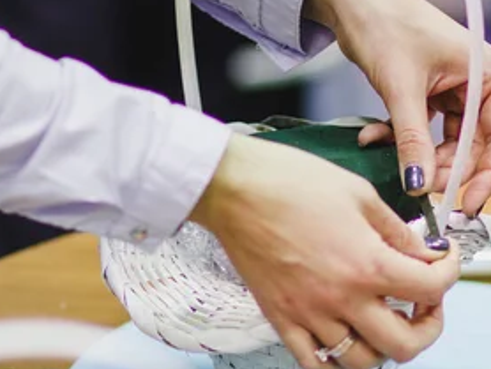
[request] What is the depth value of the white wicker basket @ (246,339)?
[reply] About 92.8 cm from the camera.
